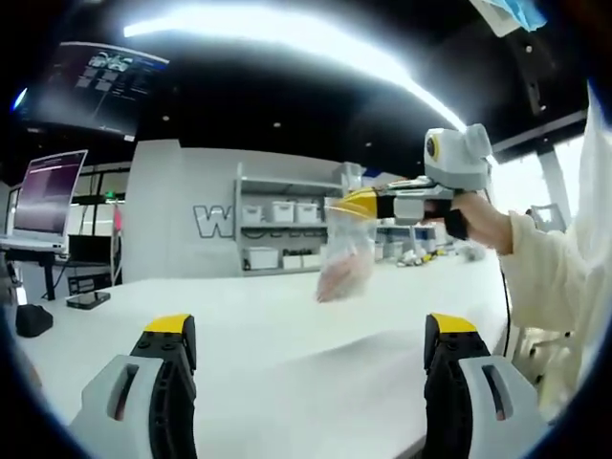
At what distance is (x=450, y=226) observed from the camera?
218 mm

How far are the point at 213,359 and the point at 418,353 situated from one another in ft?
0.733

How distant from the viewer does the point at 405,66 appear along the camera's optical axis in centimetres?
156.8

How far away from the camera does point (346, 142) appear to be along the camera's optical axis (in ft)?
10.104

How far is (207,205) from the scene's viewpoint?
8.506 ft

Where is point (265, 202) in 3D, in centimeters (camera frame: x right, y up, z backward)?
(-63.8, 39.2, -291.8)

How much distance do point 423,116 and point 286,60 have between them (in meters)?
2.137

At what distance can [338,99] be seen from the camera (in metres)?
2.172

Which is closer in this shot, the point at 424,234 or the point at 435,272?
the point at 435,272

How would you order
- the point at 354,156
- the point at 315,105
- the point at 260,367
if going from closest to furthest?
1. the point at 260,367
2. the point at 315,105
3. the point at 354,156

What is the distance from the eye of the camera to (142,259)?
1.954 m

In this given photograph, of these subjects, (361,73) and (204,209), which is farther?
(204,209)

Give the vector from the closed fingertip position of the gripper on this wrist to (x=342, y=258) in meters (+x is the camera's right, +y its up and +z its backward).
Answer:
(0.037, 0.020, -0.081)

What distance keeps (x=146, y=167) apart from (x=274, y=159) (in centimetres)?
206.8

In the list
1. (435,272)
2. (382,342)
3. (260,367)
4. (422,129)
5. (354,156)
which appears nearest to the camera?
(260,367)

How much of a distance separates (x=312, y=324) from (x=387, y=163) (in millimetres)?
4133

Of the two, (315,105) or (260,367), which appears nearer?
(260,367)

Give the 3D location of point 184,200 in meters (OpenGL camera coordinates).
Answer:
(-1.736, 0.399, -2.430)

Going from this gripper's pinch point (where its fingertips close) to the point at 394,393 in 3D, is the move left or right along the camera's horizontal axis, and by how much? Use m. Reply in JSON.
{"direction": "right", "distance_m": 0.069}

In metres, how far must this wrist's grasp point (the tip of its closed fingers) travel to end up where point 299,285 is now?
0.677

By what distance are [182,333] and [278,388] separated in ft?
0.350

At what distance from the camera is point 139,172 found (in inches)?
80.17

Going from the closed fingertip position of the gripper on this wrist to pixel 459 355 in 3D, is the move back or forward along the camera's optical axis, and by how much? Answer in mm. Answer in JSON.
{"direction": "back", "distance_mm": 72}

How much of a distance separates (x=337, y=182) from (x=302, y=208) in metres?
1.113

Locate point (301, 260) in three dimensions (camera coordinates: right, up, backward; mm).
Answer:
(-97, -413, -2652)

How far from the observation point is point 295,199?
3.121 meters

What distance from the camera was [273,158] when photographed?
10.420ft
